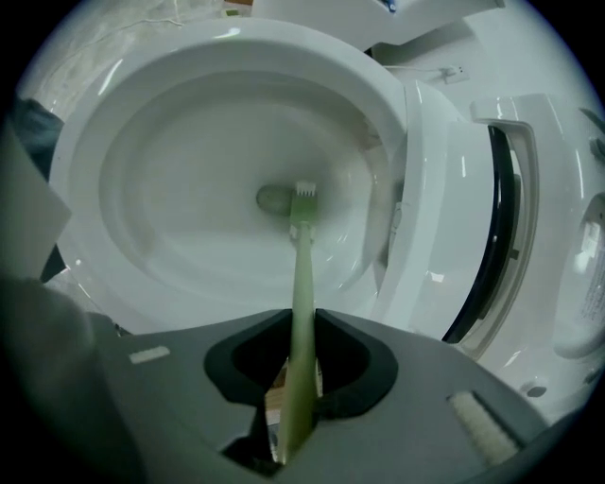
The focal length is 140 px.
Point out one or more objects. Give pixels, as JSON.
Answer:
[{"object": "bowl", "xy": [170, 188]}, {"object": "toilet brush", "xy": [301, 275]}]

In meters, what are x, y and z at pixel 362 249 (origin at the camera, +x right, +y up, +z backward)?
(0.108, -0.018, -0.258)

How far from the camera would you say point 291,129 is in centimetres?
20.1

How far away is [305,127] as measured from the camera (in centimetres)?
19.8

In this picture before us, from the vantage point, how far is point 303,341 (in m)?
0.091

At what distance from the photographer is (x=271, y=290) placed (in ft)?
0.703

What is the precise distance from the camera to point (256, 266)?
0.762ft

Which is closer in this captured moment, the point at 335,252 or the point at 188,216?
the point at 188,216

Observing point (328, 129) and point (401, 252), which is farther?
point (328, 129)

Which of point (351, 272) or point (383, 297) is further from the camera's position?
point (351, 272)

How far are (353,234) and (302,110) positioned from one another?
0.230 m

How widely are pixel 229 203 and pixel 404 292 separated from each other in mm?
303

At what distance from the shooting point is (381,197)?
21.9cm

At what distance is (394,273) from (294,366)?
148 mm

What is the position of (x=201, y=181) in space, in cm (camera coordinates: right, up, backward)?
(-16.4, 9.3, -18.7)

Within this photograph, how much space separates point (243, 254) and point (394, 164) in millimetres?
275

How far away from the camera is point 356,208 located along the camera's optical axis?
26.5 centimetres

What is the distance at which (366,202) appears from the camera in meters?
0.257
